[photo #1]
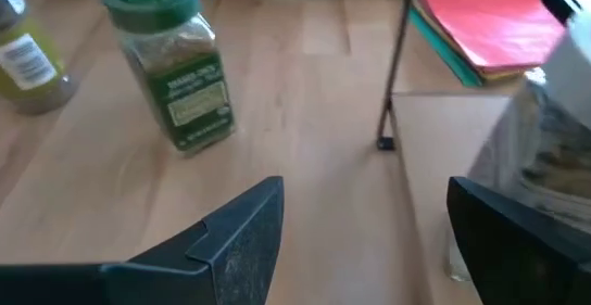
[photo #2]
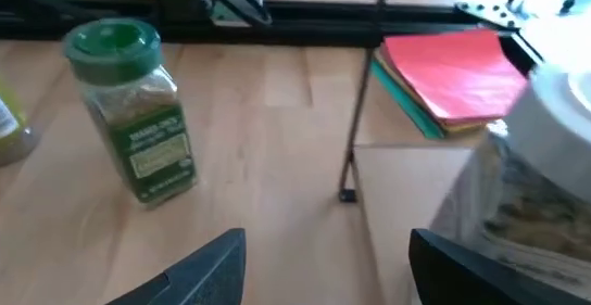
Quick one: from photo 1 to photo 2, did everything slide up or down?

down

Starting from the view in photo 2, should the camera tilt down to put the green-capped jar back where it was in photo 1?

yes

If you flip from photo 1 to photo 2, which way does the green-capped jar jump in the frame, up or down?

down

